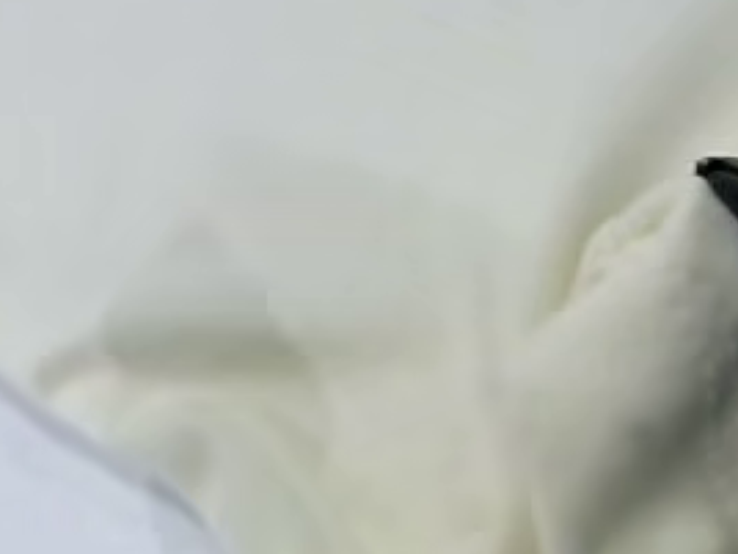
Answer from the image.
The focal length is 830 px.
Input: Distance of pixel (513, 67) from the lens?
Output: About 13.2 cm.
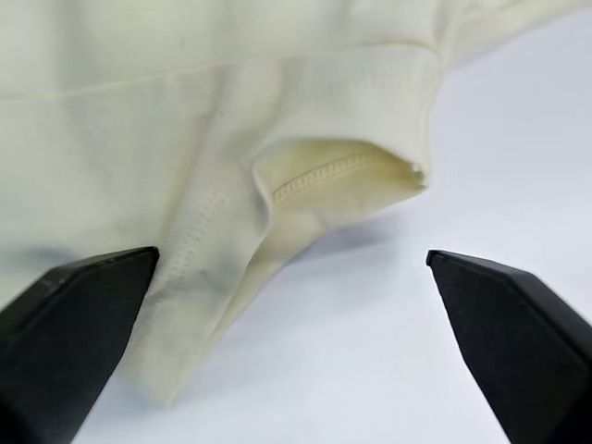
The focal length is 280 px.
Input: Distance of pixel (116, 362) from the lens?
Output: About 7.8 cm.
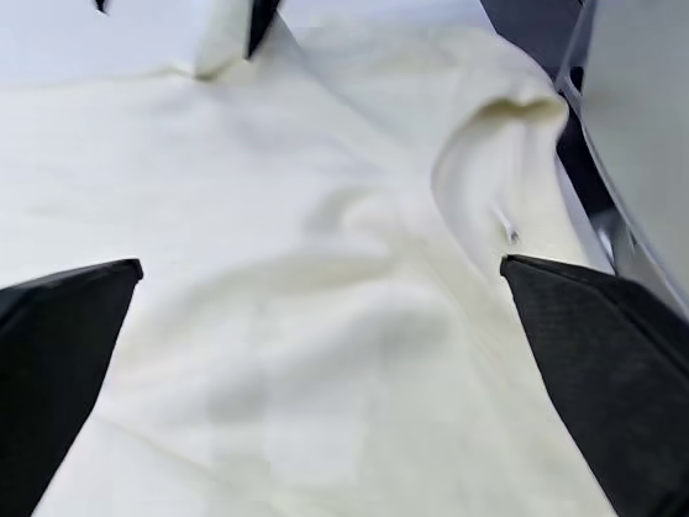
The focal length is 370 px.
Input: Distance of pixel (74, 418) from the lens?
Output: About 7.6 cm.
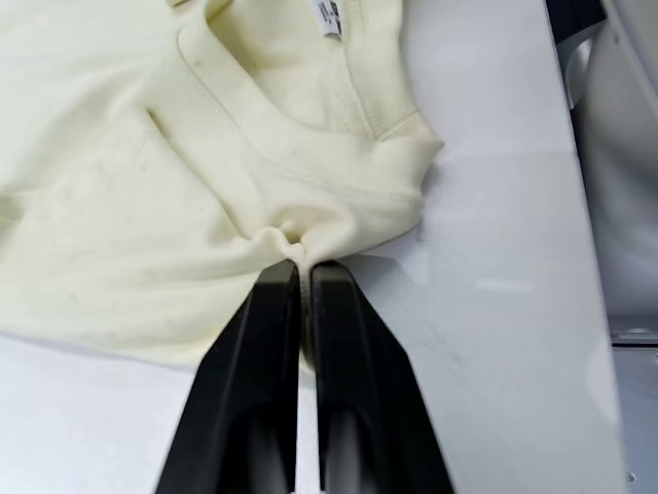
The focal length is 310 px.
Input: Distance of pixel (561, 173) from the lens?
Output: About 10.6 cm.
